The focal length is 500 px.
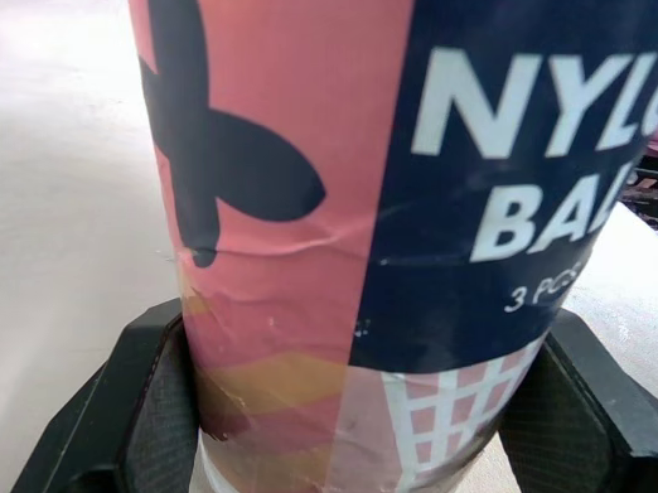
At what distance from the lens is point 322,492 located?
7.2 centimetres

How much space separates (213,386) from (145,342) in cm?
1.2

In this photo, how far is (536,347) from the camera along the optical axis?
0.216 ft

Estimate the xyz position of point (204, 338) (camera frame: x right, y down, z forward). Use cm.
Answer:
(-1.7, 1.2, 6.6)

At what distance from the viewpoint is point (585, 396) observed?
0.06 metres

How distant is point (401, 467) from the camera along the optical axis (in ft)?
0.23

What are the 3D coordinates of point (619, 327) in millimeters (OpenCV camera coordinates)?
(80, 22, 138)

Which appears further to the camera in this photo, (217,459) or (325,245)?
(217,459)

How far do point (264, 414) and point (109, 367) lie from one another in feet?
0.07

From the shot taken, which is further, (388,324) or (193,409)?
(193,409)

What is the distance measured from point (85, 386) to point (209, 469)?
0.04 metres

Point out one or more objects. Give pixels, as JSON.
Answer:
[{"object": "tube", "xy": [411, 216]}]

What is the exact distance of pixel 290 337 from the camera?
0.06m

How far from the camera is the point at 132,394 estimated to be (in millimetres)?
62

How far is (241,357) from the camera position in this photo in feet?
0.20

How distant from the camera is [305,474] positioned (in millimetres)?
70

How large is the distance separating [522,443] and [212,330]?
51 mm
